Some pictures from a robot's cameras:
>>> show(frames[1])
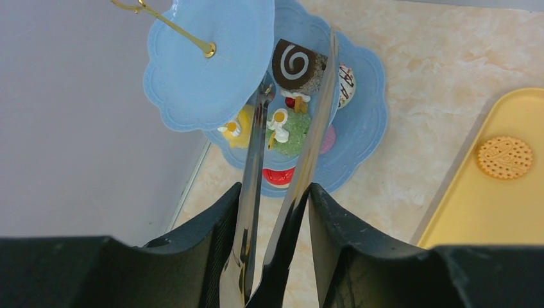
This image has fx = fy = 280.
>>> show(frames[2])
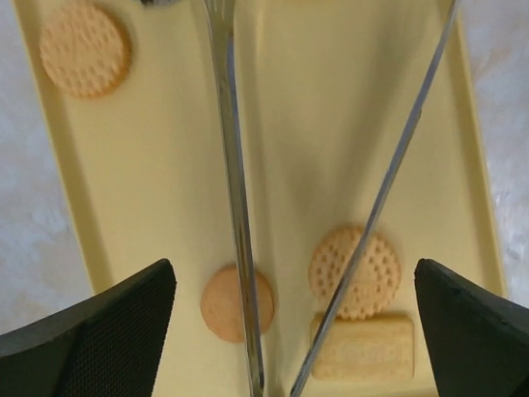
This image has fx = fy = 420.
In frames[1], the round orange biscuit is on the right.
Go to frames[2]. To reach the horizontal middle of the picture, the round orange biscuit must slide right.
